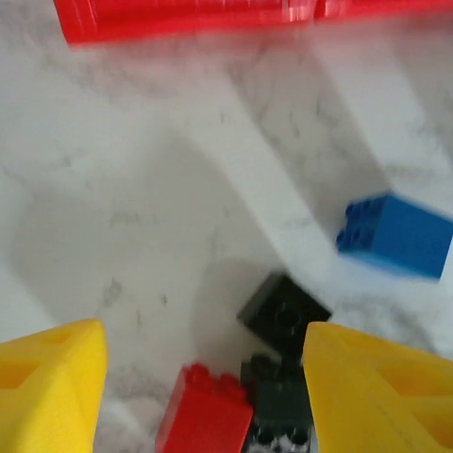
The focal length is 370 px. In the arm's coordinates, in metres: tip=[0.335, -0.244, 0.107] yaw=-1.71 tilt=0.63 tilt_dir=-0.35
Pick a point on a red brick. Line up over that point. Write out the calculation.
Red brick: pixel (204, 415)
Going straight down, the gripper lands at: (178, 301)
Error right in the picture: about 0.009 m
Error up in the picture: about -0.045 m
Picture right, in the arm's axes = (cos(yaw), sin(yaw)) = (cos(-1.71), sin(-1.71)) = (-0.139, -0.990)
Picture up, in the arm's axes = (-sin(yaw), cos(yaw)) = (0.990, -0.139)
Move = error right * picture right + error up * picture up = 0.009 * (-0.139, -0.990) + (-0.045) * (0.990, -0.139) = (-0.046, -0.003) m
Target = tip + move = (0.335, -0.244) + (-0.046, -0.003) = (0.289, -0.247) m
Length of the move = sqrt((-0.046)^2 + (-0.003)^2) = 0.046 m
Already lined up (within 0.02 m)? 0.046 >= 0.02, so no
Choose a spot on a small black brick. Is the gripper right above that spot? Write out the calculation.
Small black brick: pixel (284, 311)
Going straight down, the gripper lands at: (178, 301)
Error right in the picture: about 0.048 m
Error up in the picture: about -0.002 m
Picture right, in the arm's axes = (cos(yaw), sin(yaw)) = (cos(-1.71), sin(-1.71)) = (-0.139, -0.990)
Picture up, in the arm's axes = (-sin(yaw), cos(yaw)) = (0.990, -0.139)
Move = error right * picture right + error up * picture up = 0.048 * (-0.139, -0.990) + (-0.002) * (0.990, -0.139) = (-0.009, -0.047) m
Target = tip + move = (0.335, -0.244) + (-0.009, -0.047) = (0.326, -0.291) m
Length of the move = sqrt((-0.009)^2 + (-0.047)^2) = 0.048 m
Lined up (within 0.02 m)? 0.048 >= 0.02, so no
